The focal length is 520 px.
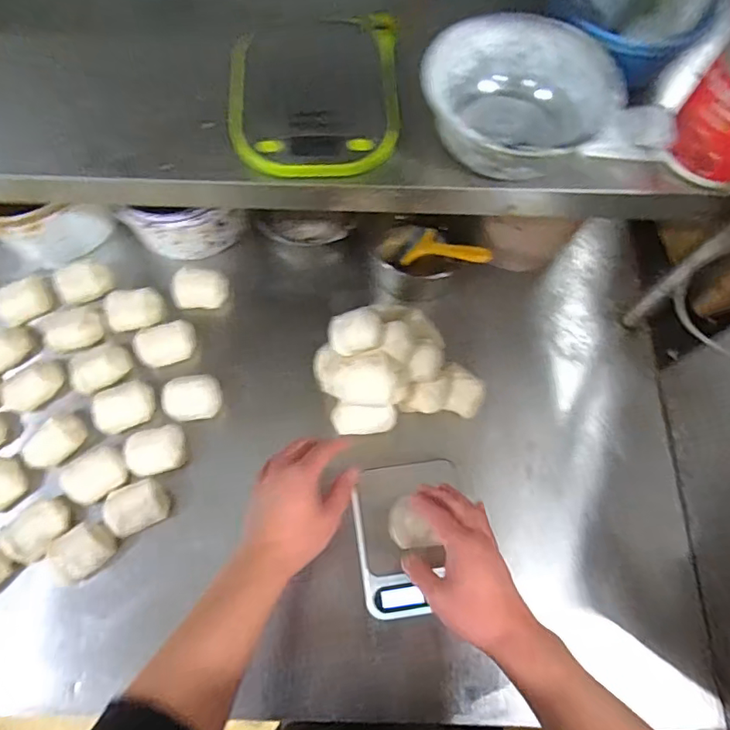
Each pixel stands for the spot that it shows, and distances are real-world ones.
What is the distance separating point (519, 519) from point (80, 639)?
772 millimetres

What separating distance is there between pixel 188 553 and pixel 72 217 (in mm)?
515

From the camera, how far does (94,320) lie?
2.443 feet

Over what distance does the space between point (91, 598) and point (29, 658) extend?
0.301 feet

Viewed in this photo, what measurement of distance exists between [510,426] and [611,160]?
0.599 m

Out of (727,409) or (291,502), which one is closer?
(291,502)

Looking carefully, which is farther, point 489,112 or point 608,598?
point 608,598

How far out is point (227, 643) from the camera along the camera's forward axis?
385 millimetres

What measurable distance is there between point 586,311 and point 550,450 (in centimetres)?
33.0

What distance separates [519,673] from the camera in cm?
41.7

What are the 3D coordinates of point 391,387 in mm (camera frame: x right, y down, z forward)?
(33, 28, 652)

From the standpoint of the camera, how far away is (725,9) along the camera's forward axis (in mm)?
490

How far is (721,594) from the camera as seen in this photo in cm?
63.0

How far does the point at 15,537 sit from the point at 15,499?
0.073m

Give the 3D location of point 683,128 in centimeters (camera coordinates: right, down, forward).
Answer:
(28.8, -21.3, 46.9)

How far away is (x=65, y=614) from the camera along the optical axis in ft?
1.970

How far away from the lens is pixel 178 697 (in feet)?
1.147

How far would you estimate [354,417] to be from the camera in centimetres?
67.3

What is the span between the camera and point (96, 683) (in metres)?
0.592

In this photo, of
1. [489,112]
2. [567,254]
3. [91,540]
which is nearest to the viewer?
[489,112]

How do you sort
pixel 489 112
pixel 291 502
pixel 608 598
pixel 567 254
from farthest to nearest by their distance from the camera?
pixel 567 254 > pixel 608 598 > pixel 489 112 > pixel 291 502

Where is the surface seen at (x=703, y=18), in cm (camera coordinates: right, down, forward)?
(32.7, -33.5, 50.2)

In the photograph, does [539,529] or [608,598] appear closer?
[608,598]
